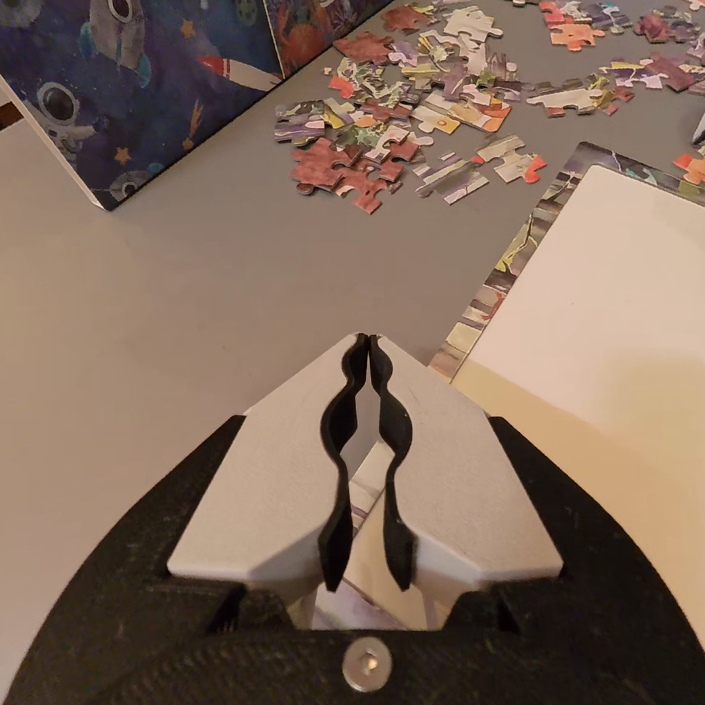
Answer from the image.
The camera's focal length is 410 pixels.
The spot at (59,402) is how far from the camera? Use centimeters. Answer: Roughly 18.9 cm.
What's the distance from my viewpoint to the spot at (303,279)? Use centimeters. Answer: Roughly 21.9 cm.
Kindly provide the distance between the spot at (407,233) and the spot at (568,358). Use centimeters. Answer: Roughly 10.7 cm.
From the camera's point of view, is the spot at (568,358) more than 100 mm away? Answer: Yes.
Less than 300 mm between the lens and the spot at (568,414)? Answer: Yes.
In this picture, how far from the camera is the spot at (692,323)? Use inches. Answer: Roughly 7.8 in.
